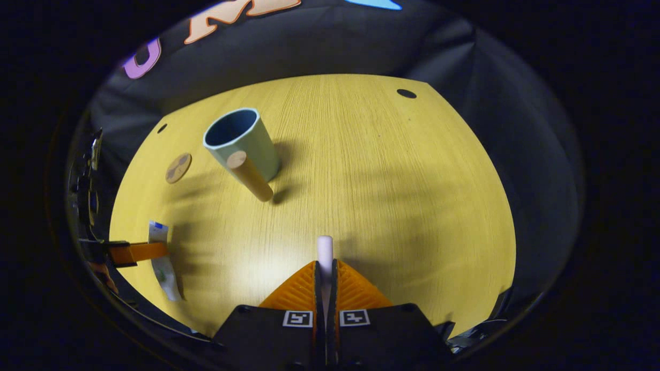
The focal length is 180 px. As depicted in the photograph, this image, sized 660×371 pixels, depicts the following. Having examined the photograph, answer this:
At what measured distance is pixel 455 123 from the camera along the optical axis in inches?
11.84

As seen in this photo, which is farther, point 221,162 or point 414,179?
point 414,179

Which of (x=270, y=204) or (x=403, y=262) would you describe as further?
(x=270, y=204)

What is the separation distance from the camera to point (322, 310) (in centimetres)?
6.7

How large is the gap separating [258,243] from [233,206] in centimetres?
7.5

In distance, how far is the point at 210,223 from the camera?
20.8 centimetres

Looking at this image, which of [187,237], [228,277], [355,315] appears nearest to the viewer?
[355,315]

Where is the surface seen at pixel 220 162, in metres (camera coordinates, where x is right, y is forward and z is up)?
(-0.135, 0.180, 0.034)

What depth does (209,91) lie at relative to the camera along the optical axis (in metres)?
0.42

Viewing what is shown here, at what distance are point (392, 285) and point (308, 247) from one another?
0.380ft

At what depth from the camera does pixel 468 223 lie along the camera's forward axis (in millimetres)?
191

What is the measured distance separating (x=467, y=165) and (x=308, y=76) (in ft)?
1.65

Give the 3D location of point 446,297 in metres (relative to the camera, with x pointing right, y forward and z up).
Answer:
(0.158, 0.140, -0.166)

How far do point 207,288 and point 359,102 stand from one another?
0.48m

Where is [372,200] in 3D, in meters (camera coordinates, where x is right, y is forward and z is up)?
(0.055, 0.218, -0.021)

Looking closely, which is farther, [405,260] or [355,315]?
[405,260]

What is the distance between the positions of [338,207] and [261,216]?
0.337 ft

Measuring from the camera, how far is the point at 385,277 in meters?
0.17

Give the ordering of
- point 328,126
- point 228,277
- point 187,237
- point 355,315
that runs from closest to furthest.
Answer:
point 355,315 → point 228,277 → point 187,237 → point 328,126

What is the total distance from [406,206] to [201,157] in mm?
386

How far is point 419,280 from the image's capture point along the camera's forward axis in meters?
0.16

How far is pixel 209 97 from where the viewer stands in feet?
1.44

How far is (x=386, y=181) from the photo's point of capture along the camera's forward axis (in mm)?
231
